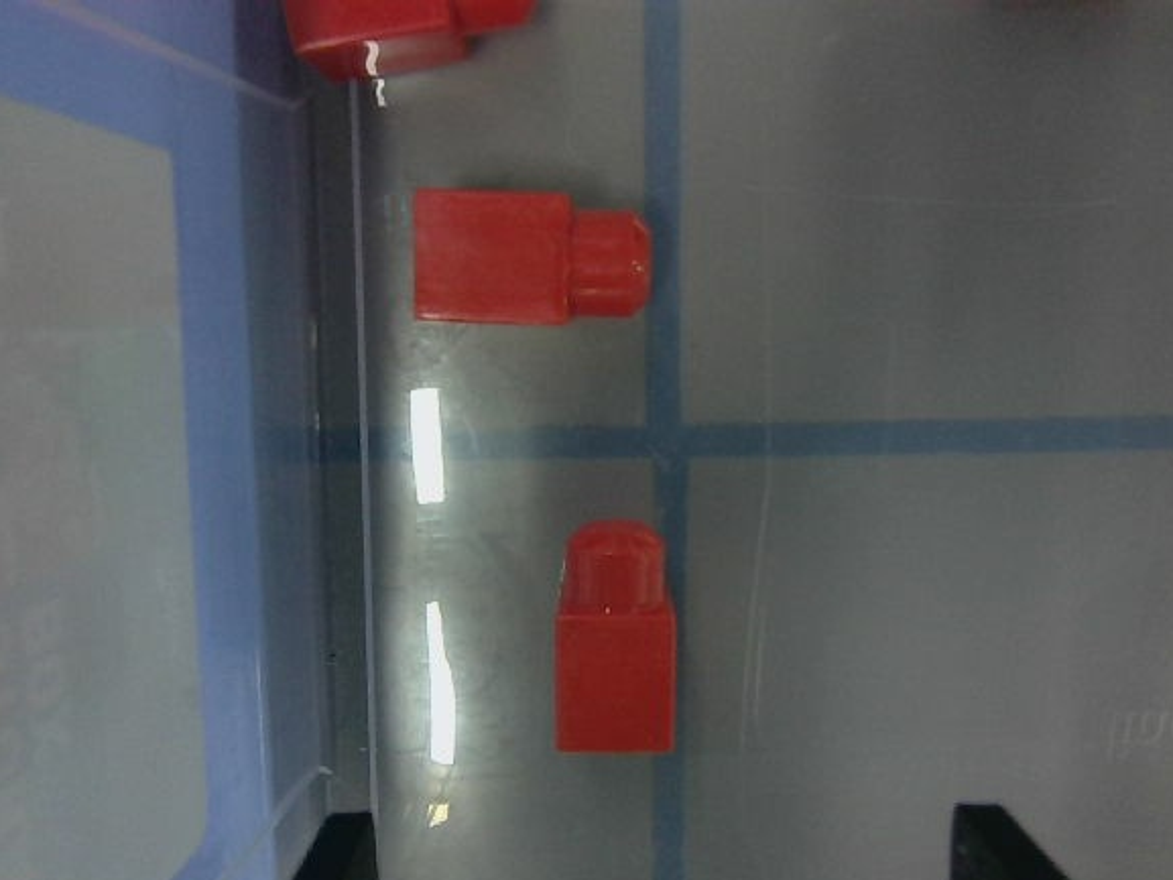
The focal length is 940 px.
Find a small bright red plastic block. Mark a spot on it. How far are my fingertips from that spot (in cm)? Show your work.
Where the fingertips would meet: pixel (658, 829), depth ≈ 16.0 cm
Small bright red plastic block: pixel (616, 641), depth ≈ 24.2 cm
Forward = object depth - fingertip depth = 24.2 - 16.0 = 8.2 cm
Right of the fingertips ≈ -0.4 cm
Down from the fingertips ≈ -1.9 cm
Total distance = √(forward² + right² + down²) = √(8.2² + (-0.4)² + (-1.9)²) = 8.4 cm
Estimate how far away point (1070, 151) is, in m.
0.25
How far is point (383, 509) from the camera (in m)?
0.27
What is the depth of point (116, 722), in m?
0.18
